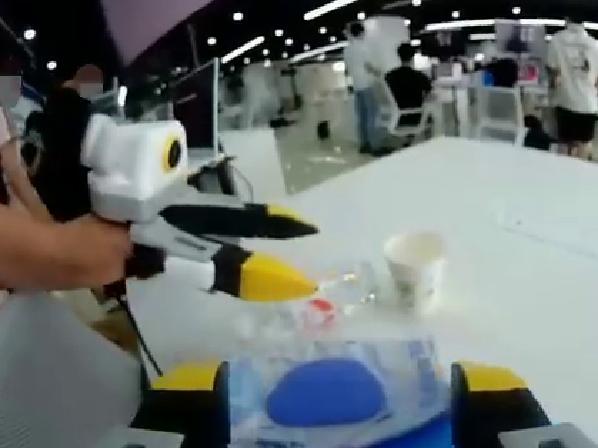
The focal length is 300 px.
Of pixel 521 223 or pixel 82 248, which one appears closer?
pixel 82 248

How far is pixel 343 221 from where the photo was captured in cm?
58.2

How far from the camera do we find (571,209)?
0.424m

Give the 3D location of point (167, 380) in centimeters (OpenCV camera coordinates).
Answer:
(-4.7, 5.3, 8.8)

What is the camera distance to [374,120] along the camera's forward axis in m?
3.475

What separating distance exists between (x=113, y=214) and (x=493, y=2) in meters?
5.869

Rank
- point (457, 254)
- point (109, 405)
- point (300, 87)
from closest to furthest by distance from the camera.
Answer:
point (109, 405) → point (457, 254) → point (300, 87)

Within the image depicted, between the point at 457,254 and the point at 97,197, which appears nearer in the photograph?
the point at 97,197

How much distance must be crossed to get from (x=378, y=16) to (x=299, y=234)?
5478 mm

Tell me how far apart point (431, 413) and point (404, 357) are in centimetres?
7.1

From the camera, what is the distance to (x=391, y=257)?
32.1cm

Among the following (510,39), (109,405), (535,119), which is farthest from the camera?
(510,39)

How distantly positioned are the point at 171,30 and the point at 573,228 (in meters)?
1.002

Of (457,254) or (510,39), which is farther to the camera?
(510,39)

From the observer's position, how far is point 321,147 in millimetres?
4615

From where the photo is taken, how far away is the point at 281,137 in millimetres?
5111

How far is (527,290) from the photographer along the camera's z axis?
29.8 cm

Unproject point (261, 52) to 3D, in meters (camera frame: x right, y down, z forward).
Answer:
(-0.743, -3.065, 4.786)

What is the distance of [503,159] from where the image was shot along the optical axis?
2.452 ft

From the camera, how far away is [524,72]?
76.32 inches

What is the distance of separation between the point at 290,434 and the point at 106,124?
0.915 ft

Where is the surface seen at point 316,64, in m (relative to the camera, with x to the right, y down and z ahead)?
(0.231, -2.795, 4.804)

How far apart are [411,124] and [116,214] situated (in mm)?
2862
